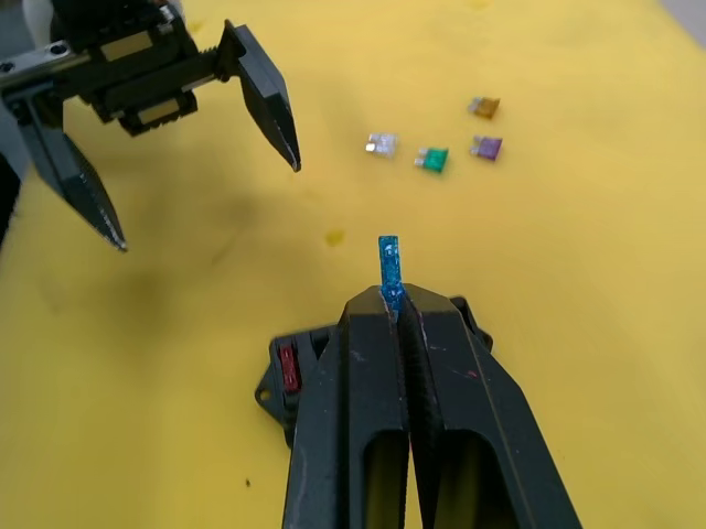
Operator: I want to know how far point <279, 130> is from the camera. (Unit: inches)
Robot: around 7.2 in
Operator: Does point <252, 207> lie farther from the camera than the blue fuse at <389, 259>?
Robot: yes
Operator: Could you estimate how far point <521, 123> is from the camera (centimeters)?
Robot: around 29.0 cm
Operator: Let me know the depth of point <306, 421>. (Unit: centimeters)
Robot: around 6.3 cm
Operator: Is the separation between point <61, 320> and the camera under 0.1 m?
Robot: no
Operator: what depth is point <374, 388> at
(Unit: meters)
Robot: around 0.063 m
